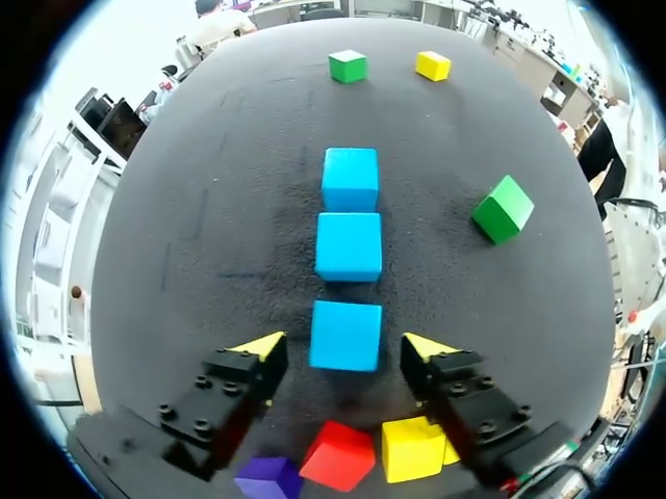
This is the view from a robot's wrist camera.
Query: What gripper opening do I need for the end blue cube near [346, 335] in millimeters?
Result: 30 millimetres.
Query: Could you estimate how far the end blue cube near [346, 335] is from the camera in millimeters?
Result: 90 millimetres.
